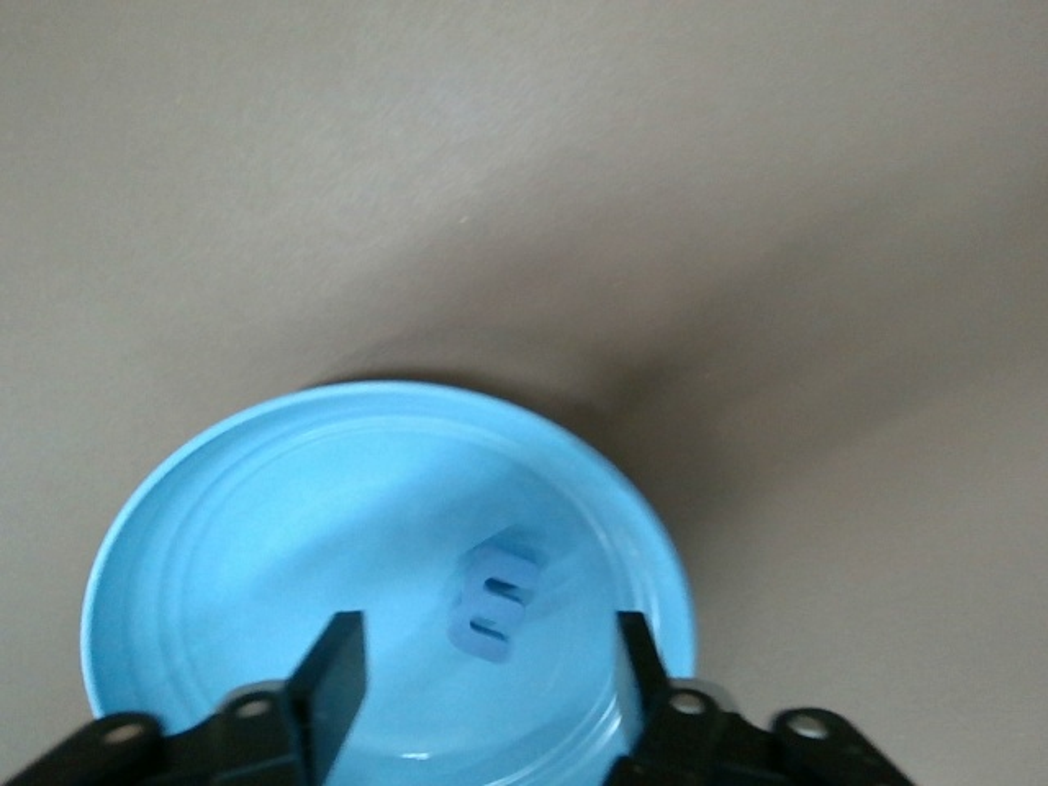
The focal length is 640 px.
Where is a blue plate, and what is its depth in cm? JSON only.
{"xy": [434, 508], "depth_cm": 21.0}
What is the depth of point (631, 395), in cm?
21.0
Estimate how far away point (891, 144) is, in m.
0.19
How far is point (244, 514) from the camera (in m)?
0.21
